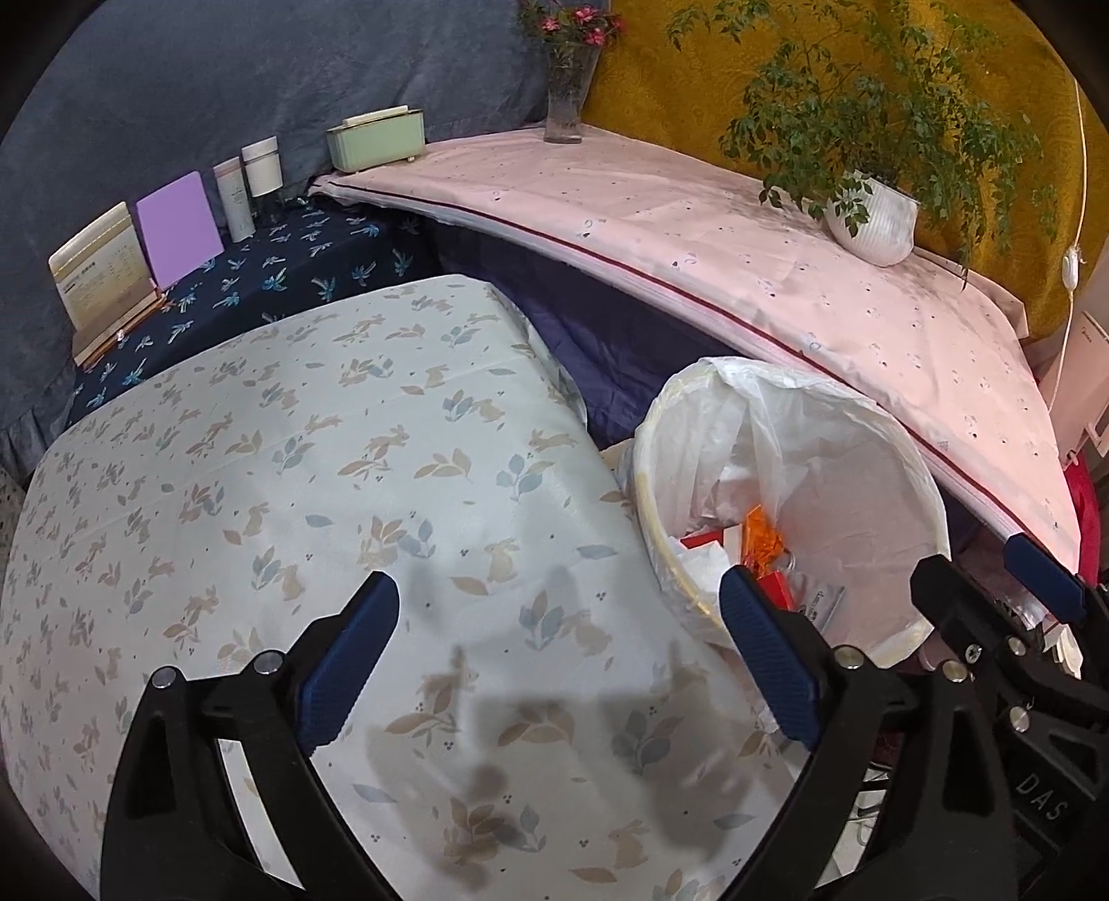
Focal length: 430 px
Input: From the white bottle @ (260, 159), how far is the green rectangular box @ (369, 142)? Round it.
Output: About 25 centimetres.
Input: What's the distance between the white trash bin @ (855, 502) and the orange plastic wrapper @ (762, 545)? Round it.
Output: Approximately 11 centimetres.
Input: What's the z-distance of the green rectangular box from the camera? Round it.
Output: Roughly 61 centimetres.
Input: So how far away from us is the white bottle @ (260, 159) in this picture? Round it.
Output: It's about 56 centimetres away.
